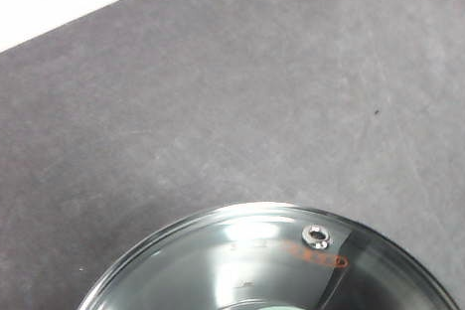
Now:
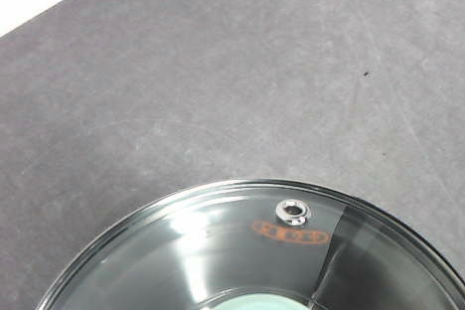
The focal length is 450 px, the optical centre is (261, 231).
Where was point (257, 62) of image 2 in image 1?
[277, 89]
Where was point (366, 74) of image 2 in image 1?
[376, 112]
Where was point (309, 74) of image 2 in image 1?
[324, 106]
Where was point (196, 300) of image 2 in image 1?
[218, 305]
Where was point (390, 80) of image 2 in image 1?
[399, 121]
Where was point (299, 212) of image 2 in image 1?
[323, 237]
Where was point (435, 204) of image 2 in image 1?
[431, 240]
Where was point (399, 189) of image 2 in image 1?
[399, 222]
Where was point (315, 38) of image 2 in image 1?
[332, 74]
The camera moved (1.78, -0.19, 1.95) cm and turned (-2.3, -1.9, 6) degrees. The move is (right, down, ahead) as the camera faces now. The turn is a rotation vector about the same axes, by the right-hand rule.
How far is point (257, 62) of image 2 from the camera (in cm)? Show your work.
Match in image 1: (277, 89)
Lens distortion: small
Without the rotation = (277, 89) rotated by (2.3, 1.9, -6) degrees = (276, 67)
Shift in x = 276 - 257 = 19 px
Pixels from centre = 276 - 261 = 15 px
Depth = (focal length * move right - pixels from centre * move ahead) / shift = (450 * 1.78 - 15 * 1.95) / 19 = (801 - 29.25) / 19 = 771.75 / 19 = 40.6 cm
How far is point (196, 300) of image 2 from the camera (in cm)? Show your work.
Match in image 1: (218, 305)
Lens distortion: small
Without the rotation = (218, 305) rotated by (2.3, 1.9, -6) degrees = (240, 290)
Shift in x = 240 - 196 = 44 px
Pixels from centre = 240 - 261 = -21 px
Depth = (focal length * move right - pixels from centre * move ahead) / shift = (450 * 1.78 - (-21) * 1.95) / 44 = (801 - (-40.95)) / 44 = 841.95 / 44 = 19.1 cm
